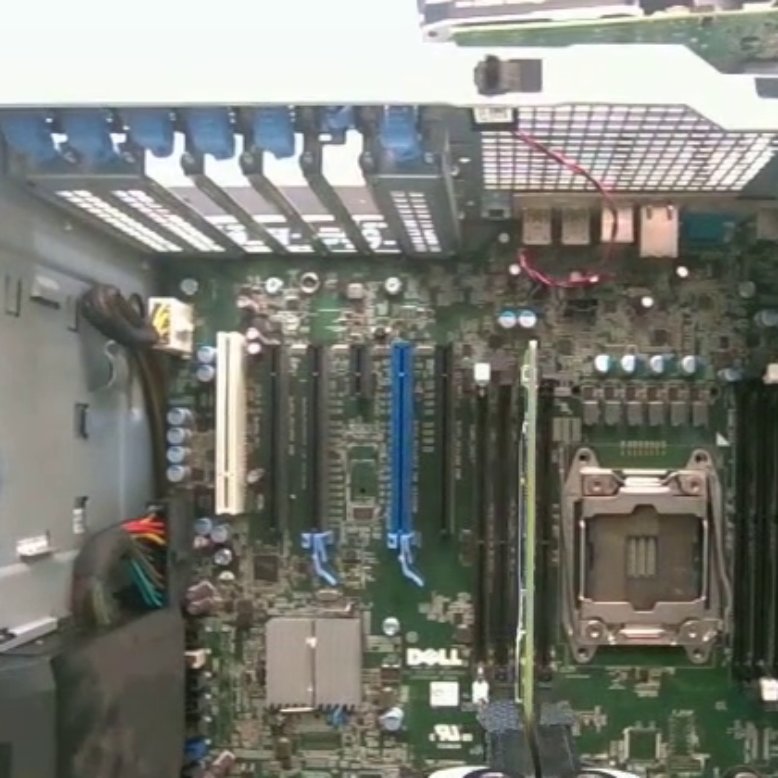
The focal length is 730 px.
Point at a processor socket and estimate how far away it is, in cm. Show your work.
Location: (641, 545)
Edges: (643, 471), (643, 645)
Apparent span = 645 − 471 = 174 px
Real span ≈ 8.3 cm
Depth = focal length × real span / apparent span = 730 × 8.3 / 174 = 34.8 cm
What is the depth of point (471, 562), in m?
0.353
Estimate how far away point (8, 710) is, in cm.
22.8
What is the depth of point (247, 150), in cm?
24.4
